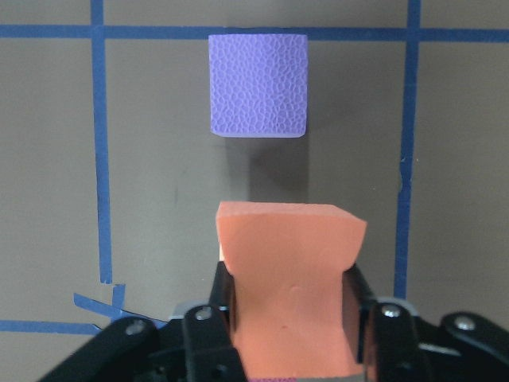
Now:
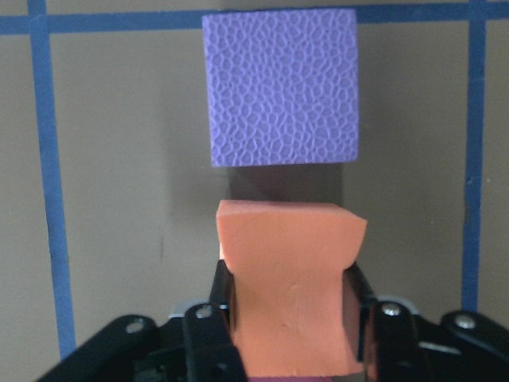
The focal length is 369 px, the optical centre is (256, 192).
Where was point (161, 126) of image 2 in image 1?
[179, 108]
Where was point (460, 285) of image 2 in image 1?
[392, 237]
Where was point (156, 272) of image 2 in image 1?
[169, 213]
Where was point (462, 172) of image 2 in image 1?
[397, 152]
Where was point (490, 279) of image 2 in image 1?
[416, 234]
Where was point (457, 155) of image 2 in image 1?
[394, 140]
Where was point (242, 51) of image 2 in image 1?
[233, 59]
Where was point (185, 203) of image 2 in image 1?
[193, 164]
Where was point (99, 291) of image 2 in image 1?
[128, 224]
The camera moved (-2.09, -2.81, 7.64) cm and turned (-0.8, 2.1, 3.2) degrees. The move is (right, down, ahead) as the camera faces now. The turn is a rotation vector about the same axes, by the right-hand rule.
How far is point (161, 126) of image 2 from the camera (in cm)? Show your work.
Match in image 1: (179, 108)
Lens distortion: small
With the camera's turn undone = (179, 108) rotated by (0.8, -2.1, -3.2) degrees = (160, 107)
Disparity in y = 107 − 126 = -19 px
Pixels from centre = 107 − 192 = -85 px
Depth = (focal length × move down − pixels from centre × move ahead) / disparity = (369 × (-2.81) − (-85) × 7.64) / (-19) = (-1036.89 − (-649.4)) / (-19) = -387.49 / (-19) = 20.4 cm
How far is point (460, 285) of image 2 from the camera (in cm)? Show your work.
Match in image 1: (392, 237)
Lens distortion: small
With the camera's turn undone = (392, 237) rotated by (0.8, -2.1, -3.2) degrees = (379, 224)
Disparity in x = 379 − 460 = -81 px
Pixels from centre = 379 − 256 = 123 px
Depth = (focal length × move right − pixels from centre × move ahead) / disparity = (369 × (-2.09) − 123 × 7.64) / (-81) = (-771.21 − 939.72) / (-81) = -1710.93 / (-81) = 21.1 cm
